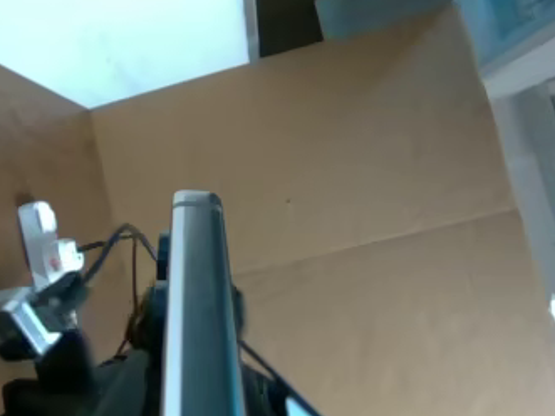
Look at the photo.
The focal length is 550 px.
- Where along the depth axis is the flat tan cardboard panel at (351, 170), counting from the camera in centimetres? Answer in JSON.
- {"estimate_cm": 109.7}
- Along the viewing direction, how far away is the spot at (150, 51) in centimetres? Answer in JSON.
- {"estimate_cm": 84.1}
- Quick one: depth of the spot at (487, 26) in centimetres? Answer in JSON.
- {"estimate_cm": 349.7}
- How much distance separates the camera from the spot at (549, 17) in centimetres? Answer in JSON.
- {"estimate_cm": 246.2}
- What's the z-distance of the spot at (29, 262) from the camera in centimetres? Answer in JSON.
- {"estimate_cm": 67.3}
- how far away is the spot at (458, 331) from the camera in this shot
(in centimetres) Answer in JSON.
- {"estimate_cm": 109.7}
